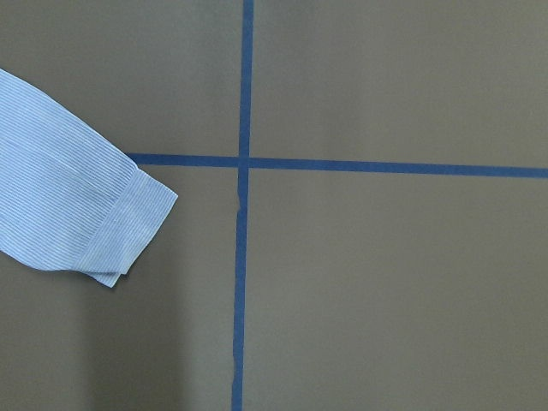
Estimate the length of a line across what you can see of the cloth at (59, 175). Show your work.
Real span: about 13.2 cm
Edge pixels: (4, 251), (93, 130)
Span in pixels = sqrt((93 - 4)^2 + (251 - 130)^2) = 150 px
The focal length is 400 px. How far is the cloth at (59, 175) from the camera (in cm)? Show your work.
Distance = focal length * real span / span in pixels = 400 * 13.2 / 150 = 35.2 cm
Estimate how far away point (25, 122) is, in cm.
35.1
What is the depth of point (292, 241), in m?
0.372
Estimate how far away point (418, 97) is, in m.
0.383
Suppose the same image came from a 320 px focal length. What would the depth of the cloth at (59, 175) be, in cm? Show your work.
Distance = focal length * real span / span in pixels = 320 * 13.2 / 150 = 28.2 cm
